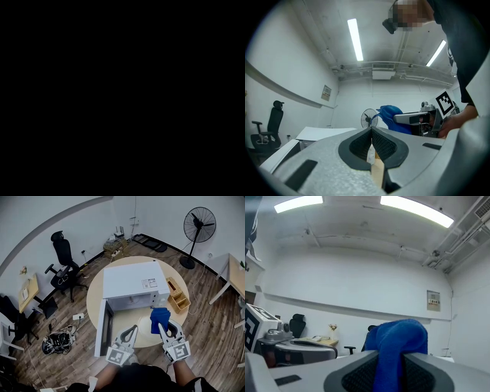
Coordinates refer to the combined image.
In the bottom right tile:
Q: At what distance from the camera does pixel (377, 254) appear? In m, please. No need to be exact.
A: 2.5 meters or so.
Q: Is the distance from the camera to pixel (458, 346) smaller than the distance from the camera to the blue cloth at (398, 334)? Yes or no?
A: No.
Q: how about pixel (438, 278), is it farther than 1 meter from the camera
Yes or no?
A: Yes.
Q: Pixel (331, 276) closer than 1.1 meters to the lens? Yes or no?
A: No.
Q: What is the Euclidean distance between the blue cloth at (398, 334) and pixel (377, 254)? In m, please. No need to be exact.
A: My estimate is 2.7 meters.
Q: In this picture, how far from the camera is pixel (326, 229)? In m, please. No need to be exact.
A: It's about 2.3 meters away.
Q: Kindly provide the distance between pixel (326, 229) and pixel (416, 314). In m, please. No need to be exact.
A: Looks like 3.2 meters.
